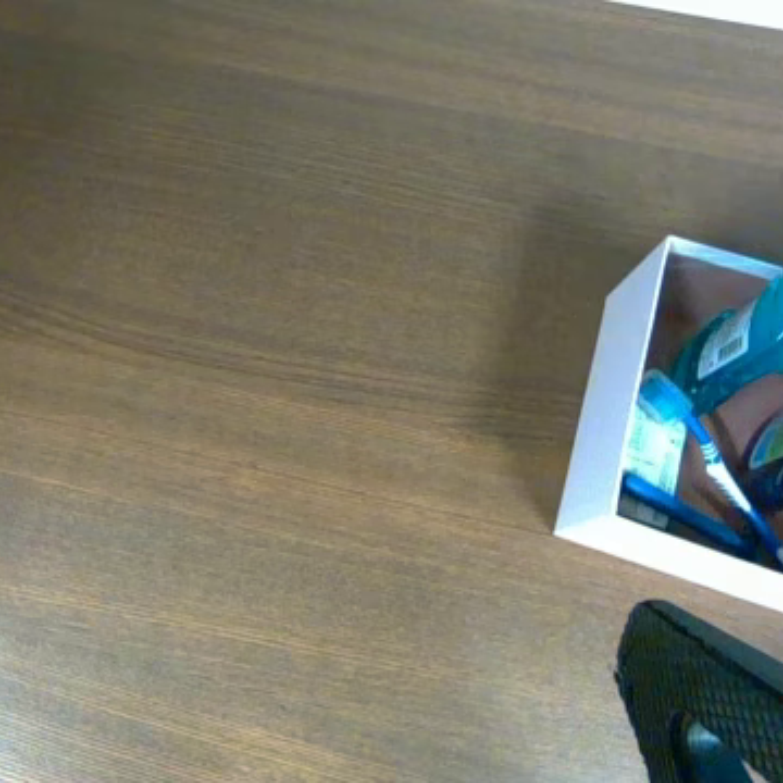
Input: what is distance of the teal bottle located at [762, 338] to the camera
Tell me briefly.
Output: The teal bottle located at [762, 338] sits about 41 centimeters away.
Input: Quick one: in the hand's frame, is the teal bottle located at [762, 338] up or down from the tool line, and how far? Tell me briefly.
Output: Move 8 centimeters down.
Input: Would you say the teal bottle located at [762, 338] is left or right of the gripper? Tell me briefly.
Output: Pretty sure it's right.
